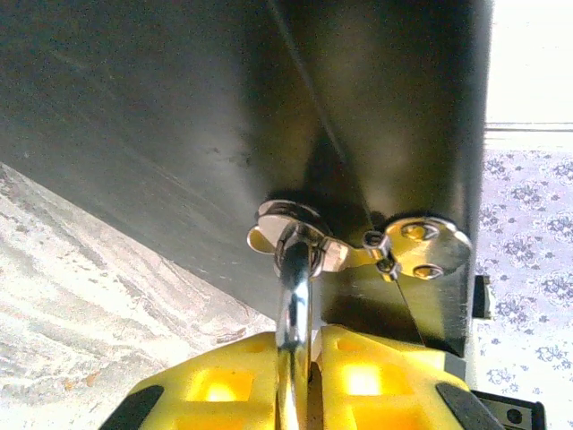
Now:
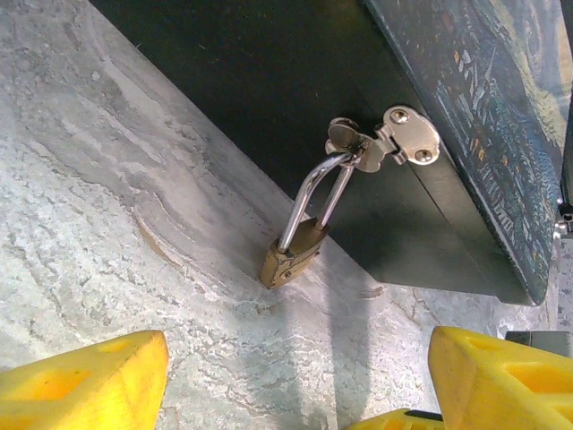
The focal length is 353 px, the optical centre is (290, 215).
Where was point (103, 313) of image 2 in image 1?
out of view
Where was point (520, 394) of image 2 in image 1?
on the gripper
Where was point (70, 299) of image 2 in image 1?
out of view
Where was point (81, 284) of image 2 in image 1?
out of view
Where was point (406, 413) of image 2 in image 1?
out of view
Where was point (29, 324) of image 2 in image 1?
out of view
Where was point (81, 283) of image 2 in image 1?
out of view
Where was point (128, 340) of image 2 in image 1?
on the gripper
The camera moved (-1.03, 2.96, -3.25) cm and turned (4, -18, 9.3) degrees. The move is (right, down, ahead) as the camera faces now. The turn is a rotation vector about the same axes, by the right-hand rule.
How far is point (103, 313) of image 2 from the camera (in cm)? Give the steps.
Match in image 1: out of view, so can't triangulate
Depth ≈ 11.6 cm
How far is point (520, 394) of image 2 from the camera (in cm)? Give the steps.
Match in image 1: it moves with the camera, so can't triangulate
Depth ≈ 5.8 cm
